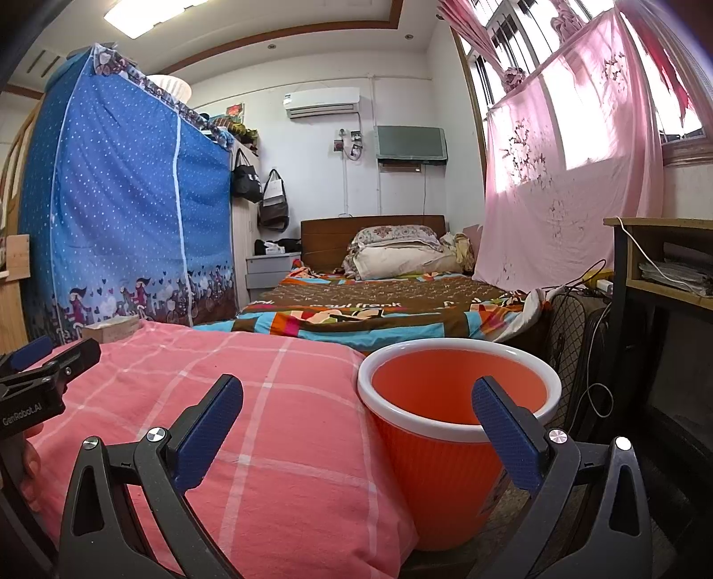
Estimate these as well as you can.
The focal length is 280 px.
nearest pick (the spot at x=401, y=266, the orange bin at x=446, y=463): the orange bin at x=446, y=463
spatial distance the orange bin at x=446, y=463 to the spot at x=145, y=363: 38.8 cm
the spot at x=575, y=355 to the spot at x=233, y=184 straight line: 225.7 cm
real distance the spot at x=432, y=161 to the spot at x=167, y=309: 261.9 cm
